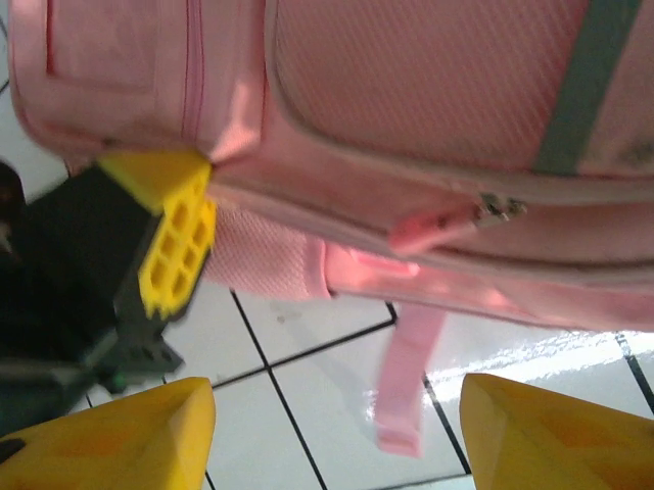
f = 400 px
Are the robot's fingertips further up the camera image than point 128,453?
Yes.
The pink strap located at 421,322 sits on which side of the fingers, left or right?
Right.
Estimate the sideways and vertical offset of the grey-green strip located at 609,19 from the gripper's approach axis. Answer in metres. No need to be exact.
You'd move 0.07 metres right and 0.08 metres up.
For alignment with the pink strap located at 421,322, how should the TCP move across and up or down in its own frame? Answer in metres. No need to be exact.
It's 0.05 metres right and 0.07 metres down.
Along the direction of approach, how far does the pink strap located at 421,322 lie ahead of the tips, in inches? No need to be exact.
About 5 inches along the axis.
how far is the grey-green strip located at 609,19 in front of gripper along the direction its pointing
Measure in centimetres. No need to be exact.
Still 5 centimetres.
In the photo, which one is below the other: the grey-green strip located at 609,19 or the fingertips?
The fingertips appear below the grey-green strip located at 609,19 in the photo.
